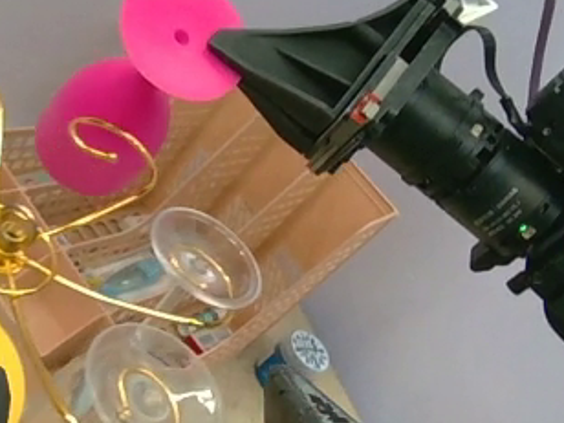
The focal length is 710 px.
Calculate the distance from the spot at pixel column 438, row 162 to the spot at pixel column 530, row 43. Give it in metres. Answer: Best guess: 0.611 metres.
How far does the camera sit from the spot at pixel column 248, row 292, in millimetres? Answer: Approximately 383 millimetres.
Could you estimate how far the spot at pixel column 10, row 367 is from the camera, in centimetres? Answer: Maybe 24.9 centimetres.
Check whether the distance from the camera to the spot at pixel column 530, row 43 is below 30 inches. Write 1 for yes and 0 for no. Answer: 0
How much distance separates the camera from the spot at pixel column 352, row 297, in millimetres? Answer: 1050 millimetres, roughly.
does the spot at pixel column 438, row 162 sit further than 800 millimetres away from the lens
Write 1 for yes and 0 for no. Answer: 0
